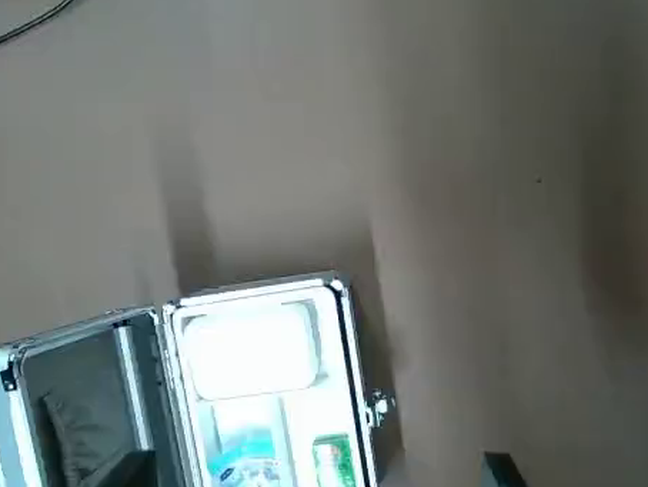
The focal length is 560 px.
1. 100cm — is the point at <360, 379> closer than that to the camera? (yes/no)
yes
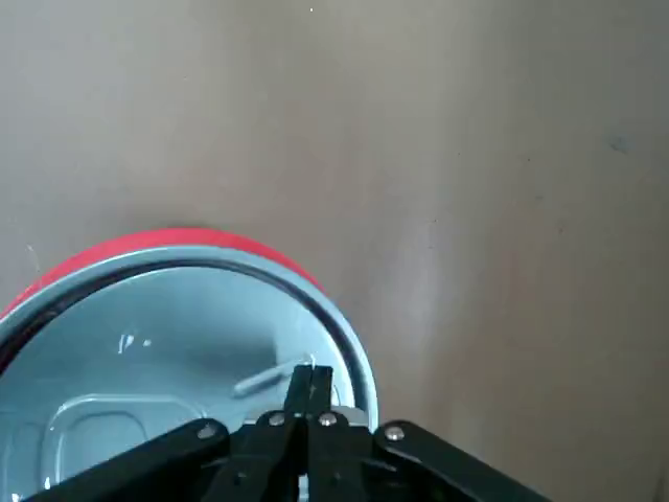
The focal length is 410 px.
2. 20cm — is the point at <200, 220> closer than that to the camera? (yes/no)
no
